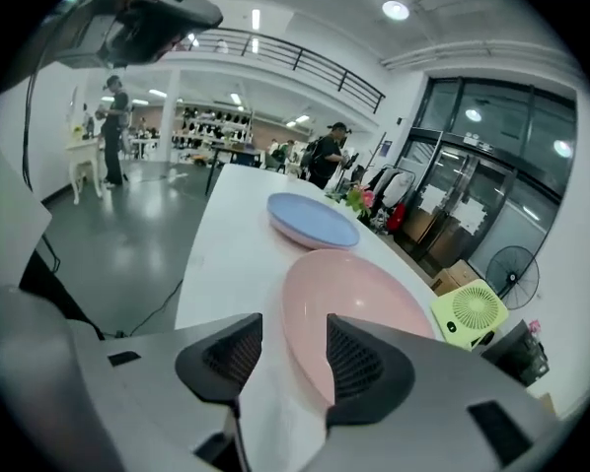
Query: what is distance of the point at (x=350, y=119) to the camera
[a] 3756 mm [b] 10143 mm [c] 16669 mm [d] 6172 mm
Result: [a] 3756 mm
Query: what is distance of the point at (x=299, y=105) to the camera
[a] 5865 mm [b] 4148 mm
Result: [b] 4148 mm
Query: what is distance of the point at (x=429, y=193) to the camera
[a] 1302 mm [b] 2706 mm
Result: [b] 2706 mm
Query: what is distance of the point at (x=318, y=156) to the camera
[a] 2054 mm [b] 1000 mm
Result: [a] 2054 mm
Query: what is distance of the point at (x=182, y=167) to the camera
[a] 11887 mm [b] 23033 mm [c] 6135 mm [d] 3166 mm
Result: [d] 3166 mm
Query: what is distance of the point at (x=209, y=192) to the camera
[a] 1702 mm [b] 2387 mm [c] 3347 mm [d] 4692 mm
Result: [b] 2387 mm
